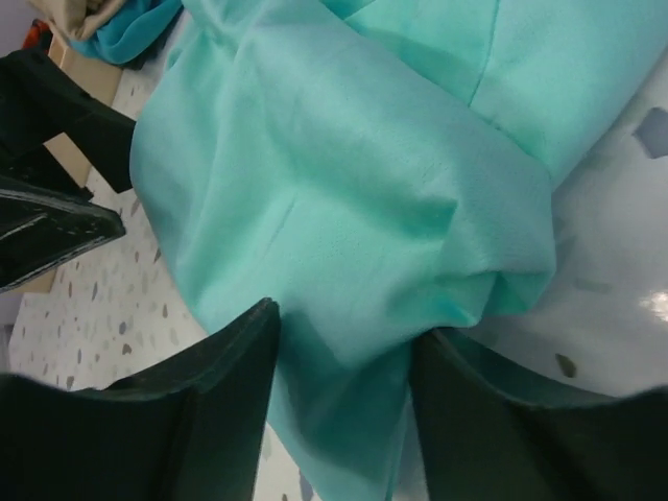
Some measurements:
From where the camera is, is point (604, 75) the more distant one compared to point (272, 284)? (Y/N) N
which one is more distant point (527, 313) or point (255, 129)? point (255, 129)
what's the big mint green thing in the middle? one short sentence It's a piece of soft fabric, possibly a garment.
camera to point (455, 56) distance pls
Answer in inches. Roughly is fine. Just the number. 6
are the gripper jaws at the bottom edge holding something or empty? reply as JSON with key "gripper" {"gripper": "holding something"}
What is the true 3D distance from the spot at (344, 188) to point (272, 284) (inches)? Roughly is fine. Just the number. 2
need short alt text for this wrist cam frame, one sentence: Black gripper fingers pinch a mint green cloth above a pale speckled surface.
